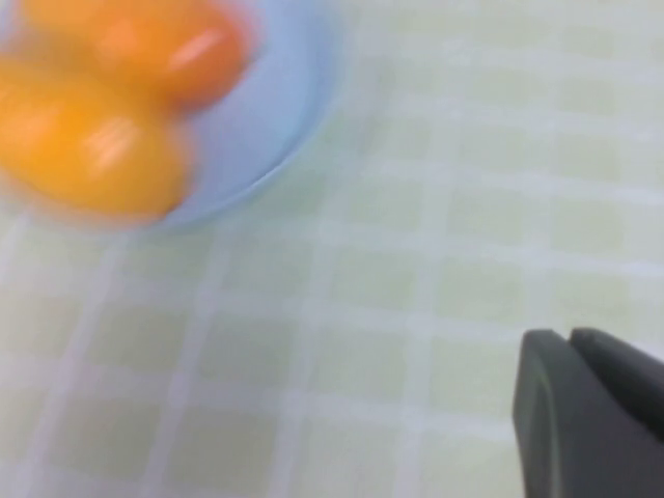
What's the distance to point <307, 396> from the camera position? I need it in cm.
The depth is 28.8 cm.
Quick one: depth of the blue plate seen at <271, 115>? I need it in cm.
36.8 cm or so.
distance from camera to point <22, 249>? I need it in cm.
The camera is 32.0 cm from point <22, 249>.
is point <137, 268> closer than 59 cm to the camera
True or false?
true
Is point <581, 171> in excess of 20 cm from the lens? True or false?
true
